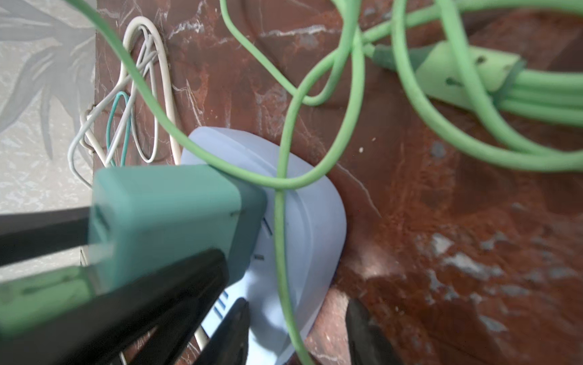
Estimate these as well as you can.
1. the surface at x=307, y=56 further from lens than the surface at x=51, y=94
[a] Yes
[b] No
b
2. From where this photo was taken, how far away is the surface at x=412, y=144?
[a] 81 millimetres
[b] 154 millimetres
a
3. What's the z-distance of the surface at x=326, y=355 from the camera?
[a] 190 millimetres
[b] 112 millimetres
b
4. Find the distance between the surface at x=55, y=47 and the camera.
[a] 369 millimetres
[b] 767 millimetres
a
